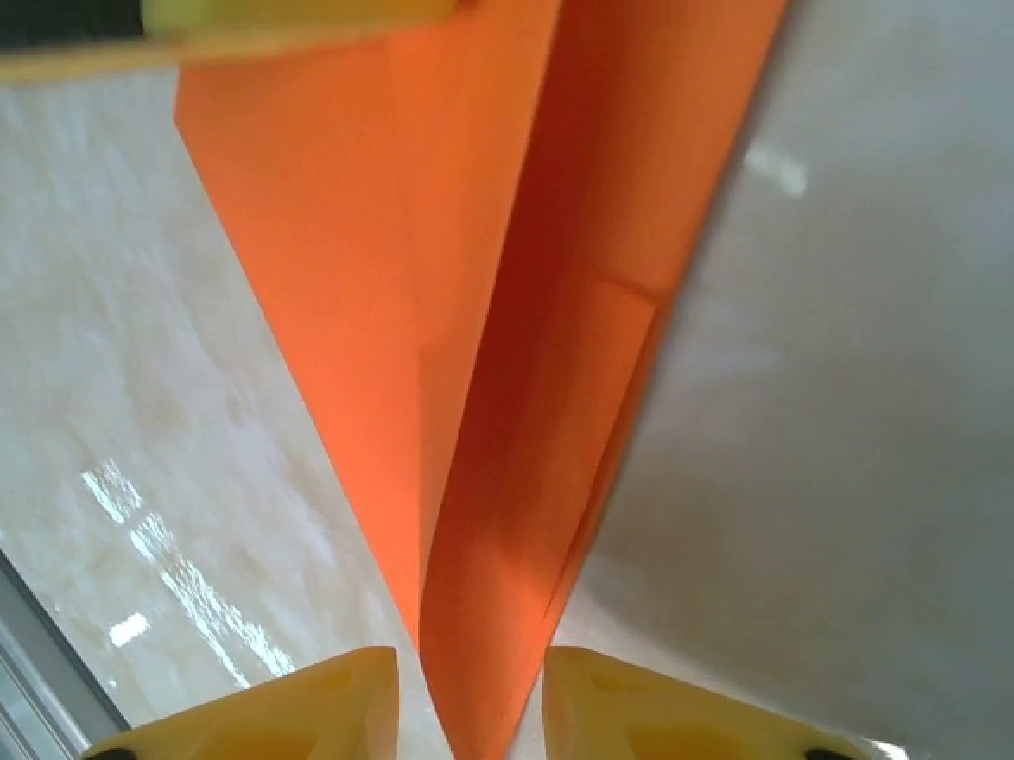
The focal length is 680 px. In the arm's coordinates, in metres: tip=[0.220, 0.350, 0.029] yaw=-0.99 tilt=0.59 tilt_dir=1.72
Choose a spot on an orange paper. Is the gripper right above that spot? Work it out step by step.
Orange paper: at (462, 202)
Where the gripper would land: (532, 621)
Offset right in the image ≈ -0.010 m
Offset up in the image ≈ 0.064 m
Image right, in the arm's axes = (cos(yaw), sin(yaw)) = (cos(-0.99), sin(-0.99)) = (0.549, -0.836)
Image up, in the arm's axes = (-sin(yaw), cos(yaw)) = (0.836, 0.549)
Move = offset right · image right + offset up · image up = -0.010 · (0.549, -0.836) + 0.064 · (0.836, 0.549) = (0.048, 0.043) m
New position = tip + move = (0.220, 0.350) + (0.048, 0.043) = (0.268, 0.393) m
Distance to move = √(0.048² + 0.043²) = 0.064 m
Lined up (within 0.02 m)? 0.064 ≥ 0.02, so no
